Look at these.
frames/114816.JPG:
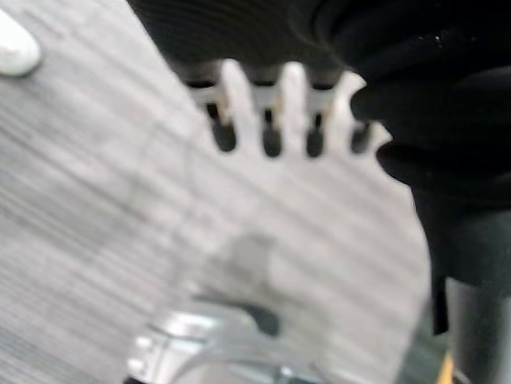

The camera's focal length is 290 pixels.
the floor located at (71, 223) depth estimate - 53 centimeters
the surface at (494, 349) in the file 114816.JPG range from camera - 6 centimeters
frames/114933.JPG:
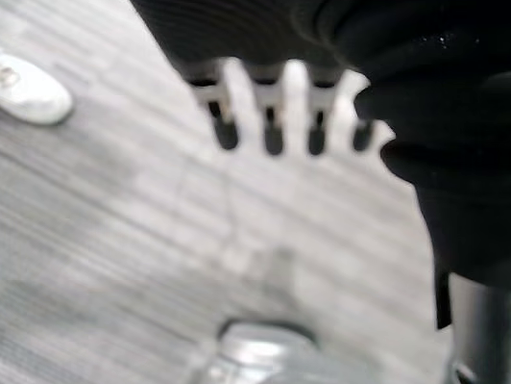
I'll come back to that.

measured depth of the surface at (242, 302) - 54 centimeters
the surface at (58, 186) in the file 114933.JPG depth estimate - 58 centimeters
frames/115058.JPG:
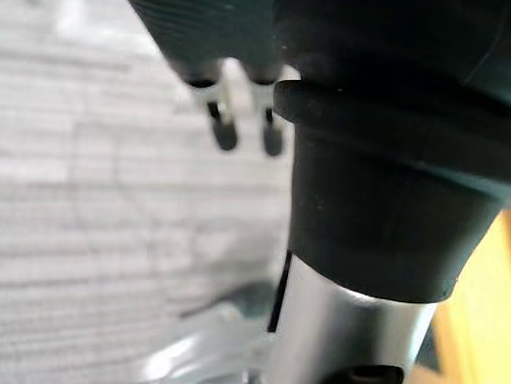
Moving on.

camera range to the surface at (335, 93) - 7 centimeters
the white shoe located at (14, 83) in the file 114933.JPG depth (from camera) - 62 centimeters
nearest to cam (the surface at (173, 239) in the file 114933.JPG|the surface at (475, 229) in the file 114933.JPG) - the surface at (475, 229) in the file 114933.JPG
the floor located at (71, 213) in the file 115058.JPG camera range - 54 centimeters
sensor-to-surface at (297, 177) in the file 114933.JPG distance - 65 centimeters
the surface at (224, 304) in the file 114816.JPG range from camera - 54 centimeters
